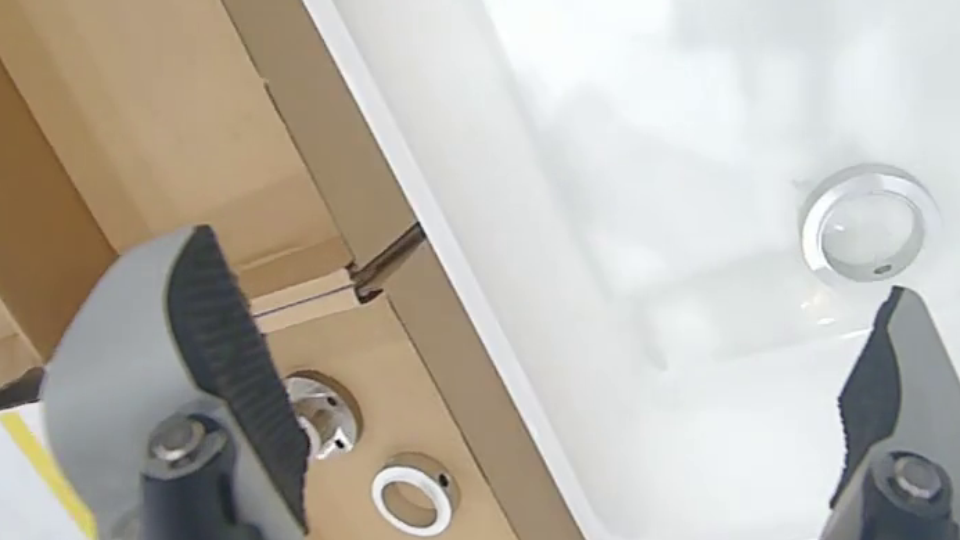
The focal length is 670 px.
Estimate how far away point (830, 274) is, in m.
0.256
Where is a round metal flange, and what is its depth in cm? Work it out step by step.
Position in the image: (872, 216)
Endpoints: (808, 267), (919, 184)
Apparent size = √((919 − 808)² + (267 − 184)²) = 139 px
Real size ≈ 4.9 cm
Depth = focal length × real size / apparent size = 670 × 4.9 / 139 = 23.6 cm
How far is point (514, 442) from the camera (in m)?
0.311
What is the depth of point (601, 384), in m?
0.322
